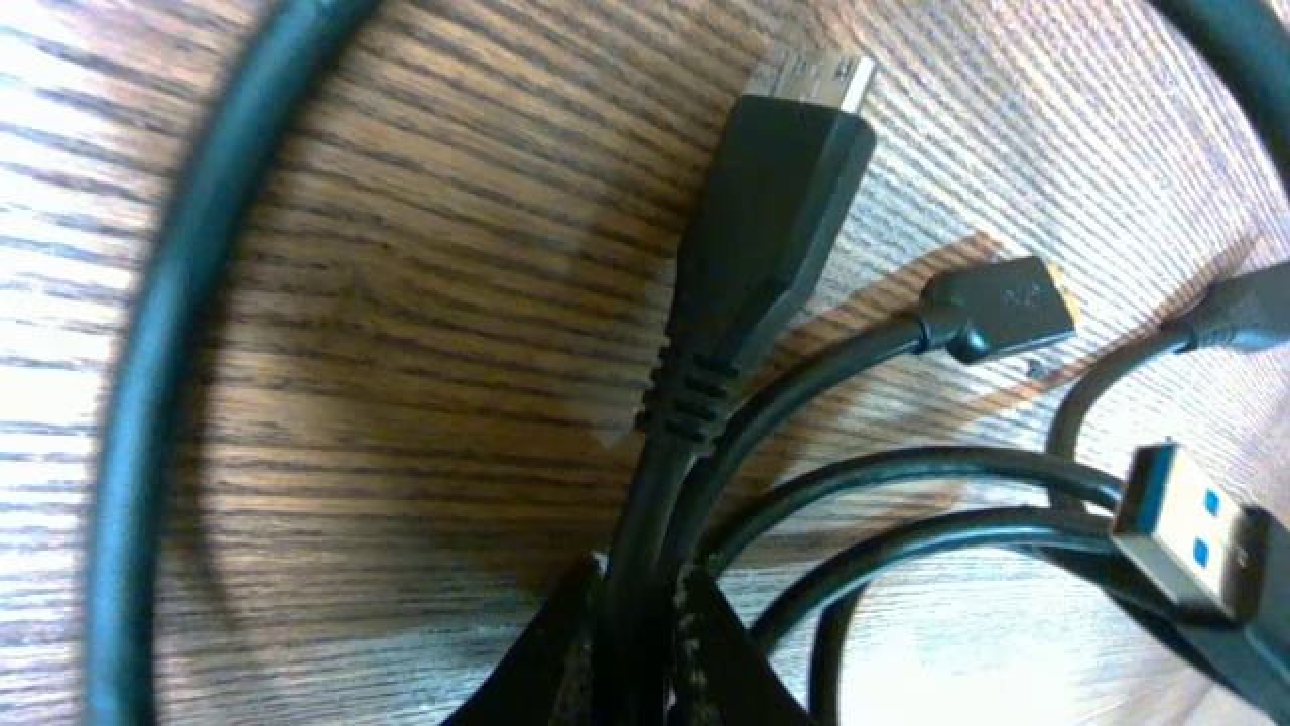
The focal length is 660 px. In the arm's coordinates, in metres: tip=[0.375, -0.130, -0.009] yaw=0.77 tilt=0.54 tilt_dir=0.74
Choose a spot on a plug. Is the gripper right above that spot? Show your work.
Plug: pixel (1238, 319)
Spot straight below the gripper: (622, 573)
Gap right in the picture ~ 0.185 m
Gap up in the picture ~ 0.007 m
Picture right, in the arm's axes = (cos(yaw), sin(yaw)) = (cos(0.77), sin(0.77)) = (0.718, 0.696)
Picture up, in the arm's axes = (-sin(yaw), cos(yaw)) = (-0.696, 0.718)
Move = gap right * picture right + gap up * picture up = 0.185 * (0.718, 0.696) + 0.007 * (-0.696, 0.718) = (0.128, 0.134) m
Goal = tip + move = (0.375, -0.130) + (0.128, 0.134) = (0.503, 0.004) m
Distance to move = sqrt(0.128**2 + 0.134**2) = 0.185 m
Lined up (within 0.02 m)? 0.185 >= 0.02, so no
